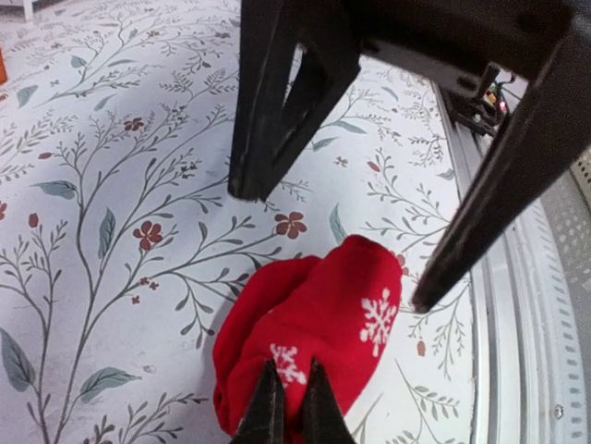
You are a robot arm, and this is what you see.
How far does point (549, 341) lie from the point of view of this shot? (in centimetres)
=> About 16.1 cm from the camera.
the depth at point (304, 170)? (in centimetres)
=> 19.6 cm from the camera.
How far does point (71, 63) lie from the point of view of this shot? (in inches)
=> Looks like 8.3 in.
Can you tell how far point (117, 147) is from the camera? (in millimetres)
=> It's roughly 168 mm from the lens.
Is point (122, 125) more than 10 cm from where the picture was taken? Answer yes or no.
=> yes
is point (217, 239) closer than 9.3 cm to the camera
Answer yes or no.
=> no
